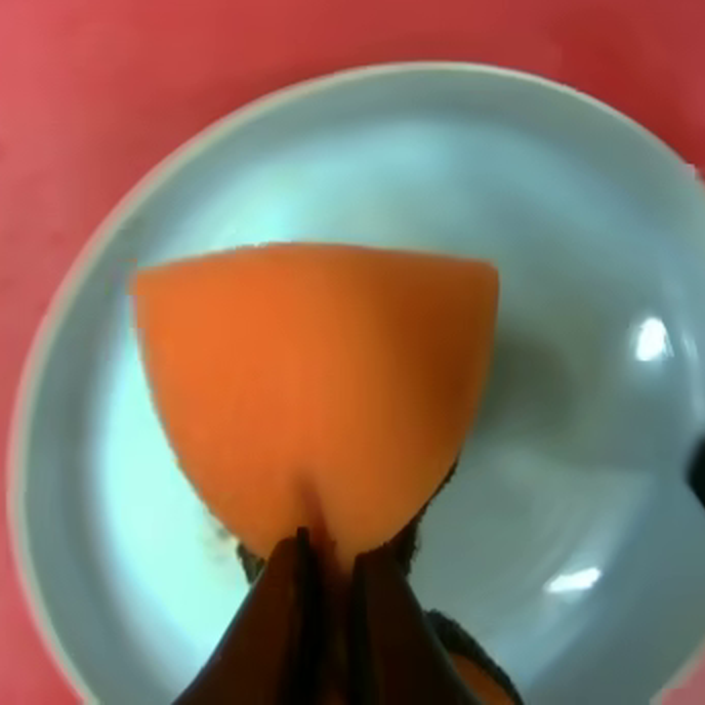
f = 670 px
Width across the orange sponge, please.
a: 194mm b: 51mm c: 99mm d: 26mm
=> b
